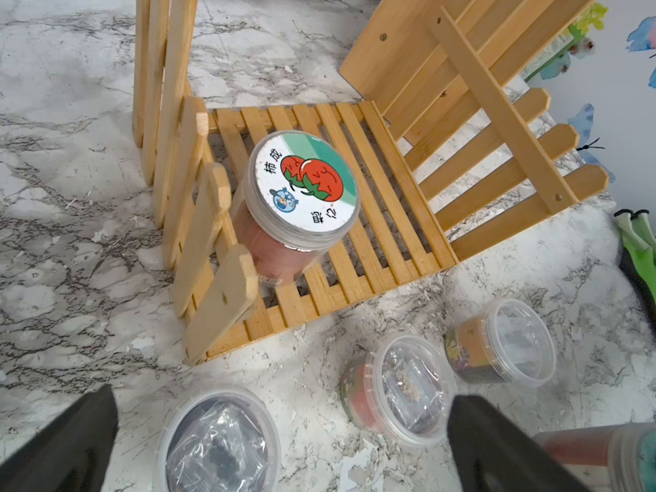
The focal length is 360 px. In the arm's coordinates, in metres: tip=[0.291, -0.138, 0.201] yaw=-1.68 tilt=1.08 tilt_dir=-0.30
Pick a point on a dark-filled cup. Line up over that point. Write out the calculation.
Dark-filled cup: pixel (218, 453)
Where the gripper would land: (200, 435)
Offset right in the picture: about 0.011 m
Offset up in the picture: about -0.008 m
Picture right, in the arm's axes = (cos(yaw), sin(yaw)) = (cos(-1.68), sin(-1.68)) = (-0.109, -0.994)
Picture up, in the arm's axes = (-sin(yaw), cos(yaw)) = (0.994, -0.109)
Move = offset right * picture right + offset up * picture up = 0.011 * (-0.109, -0.994) + (-0.008) * (0.994, -0.109) = (-0.009, -0.010) m
Goal = tip + move = (0.291, -0.138) + (-0.009, -0.010) = (0.282, -0.148) m
Distance to move = sqrt((-0.009)^2 + (-0.010)^2) = 0.013 m
Already lined up (within 0.02 m)? 0.013 < 0.02, so yes
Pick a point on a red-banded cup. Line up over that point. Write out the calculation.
Red-banded cup: pixel (395, 391)
Where the gripper would land: (200, 435)
Offset right in the picture: about 0.131 m
Offset up in the picture: about 0.026 m
Picture right, in the arm's axes = (cos(yaw), sin(yaw)) = (cos(-1.68), sin(-1.68)) = (-0.109, -0.994)
Picture up, in the arm's axes = (-sin(yaw), cos(yaw)) = (0.994, -0.109)
Move = offset right * picture right + offset up * picture up = 0.131 * (-0.109, -0.994) + 0.026 * (0.994, -0.109) = (0.012, -0.133) m
Goal = tip + move = (0.291, -0.138) + (0.012, -0.133) = (0.303, -0.271) m
Distance to move = sqrt(0.012^2 + (-0.133)^2) = 0.134 m
Already lined up (within 0.02 m)? 0.134 >= 0.02, so no
